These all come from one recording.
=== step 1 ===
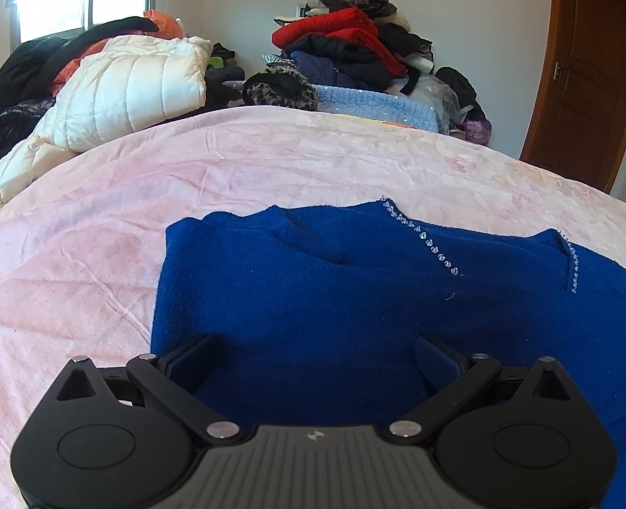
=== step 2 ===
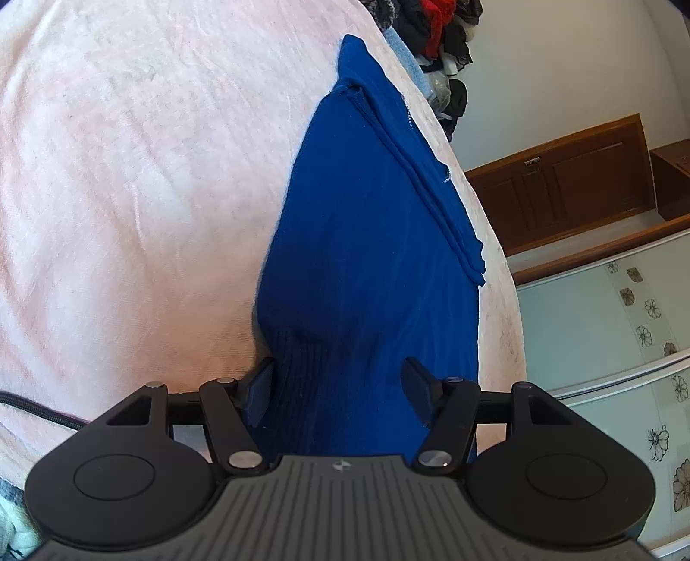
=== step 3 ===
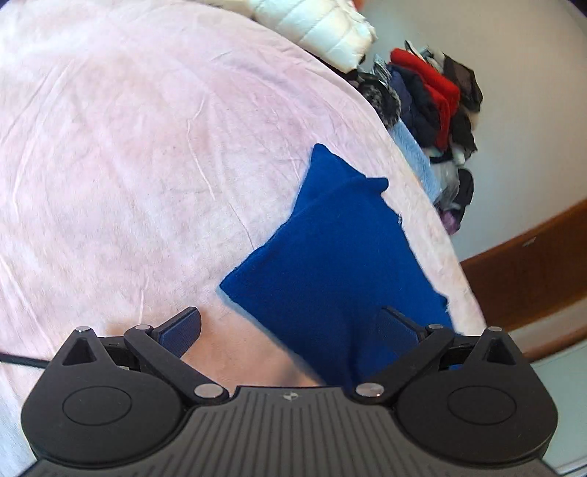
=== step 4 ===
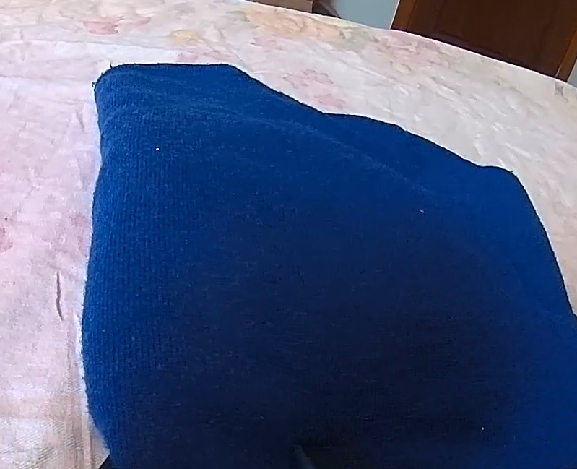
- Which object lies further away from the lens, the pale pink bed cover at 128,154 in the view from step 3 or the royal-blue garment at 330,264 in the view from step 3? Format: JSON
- {"estimate": "royal-blue garment"}
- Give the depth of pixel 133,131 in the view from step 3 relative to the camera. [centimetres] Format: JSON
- {"estimate_cm": 15.5}
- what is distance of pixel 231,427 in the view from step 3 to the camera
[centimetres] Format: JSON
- {"estimate_cm": 4.7}
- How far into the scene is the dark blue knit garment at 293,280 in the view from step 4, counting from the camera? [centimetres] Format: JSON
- {"estimate_cm": 17.1}
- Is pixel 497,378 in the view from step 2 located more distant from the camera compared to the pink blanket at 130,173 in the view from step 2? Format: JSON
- {"estimate": true}
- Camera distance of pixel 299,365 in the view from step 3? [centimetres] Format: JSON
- {"estimate_cm": 18.1}
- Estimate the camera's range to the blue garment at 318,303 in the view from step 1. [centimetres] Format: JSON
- {"estimate_cm": 15.5}
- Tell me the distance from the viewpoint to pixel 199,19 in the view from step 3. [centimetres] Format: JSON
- {"estimate_cm": 28.1}
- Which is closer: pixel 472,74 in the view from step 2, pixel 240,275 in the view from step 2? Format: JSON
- {"estimate": "pixel 240,275 in the view from step 2"}
